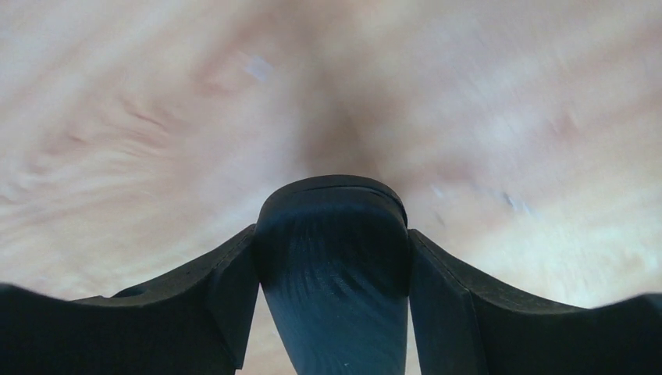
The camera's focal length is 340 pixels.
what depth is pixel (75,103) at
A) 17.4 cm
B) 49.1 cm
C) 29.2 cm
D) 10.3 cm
A) 17.4 cm
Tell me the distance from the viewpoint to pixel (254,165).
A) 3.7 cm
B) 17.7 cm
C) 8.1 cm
B) 17.7 cm
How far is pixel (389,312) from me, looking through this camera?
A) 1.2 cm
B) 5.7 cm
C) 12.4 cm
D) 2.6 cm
C) 12.4 cm
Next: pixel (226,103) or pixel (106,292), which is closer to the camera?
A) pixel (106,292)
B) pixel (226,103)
B) pixel (226,103)
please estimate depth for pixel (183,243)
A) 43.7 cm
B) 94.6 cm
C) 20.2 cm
C) 20.2 cm
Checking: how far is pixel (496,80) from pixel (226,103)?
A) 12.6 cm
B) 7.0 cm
A) 12.6 cm
